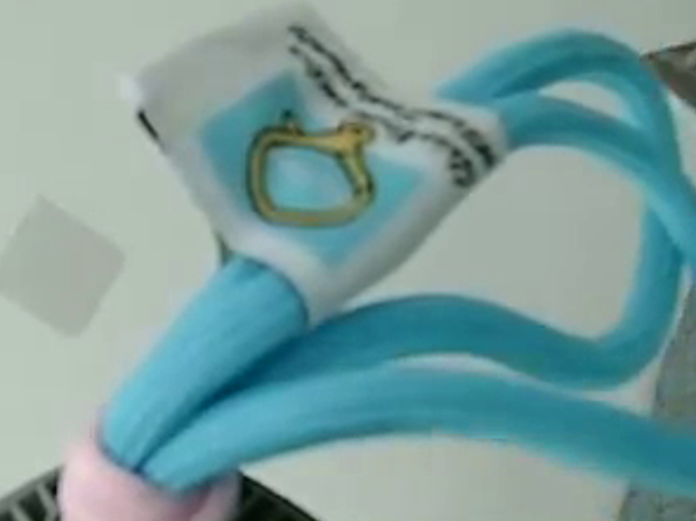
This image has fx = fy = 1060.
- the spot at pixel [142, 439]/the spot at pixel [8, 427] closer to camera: spot at pixel [142, 439]
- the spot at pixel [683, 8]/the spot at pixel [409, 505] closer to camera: spot at pixel [409, 505]
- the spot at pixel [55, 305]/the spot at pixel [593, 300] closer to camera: spot at pixel [55, 305]
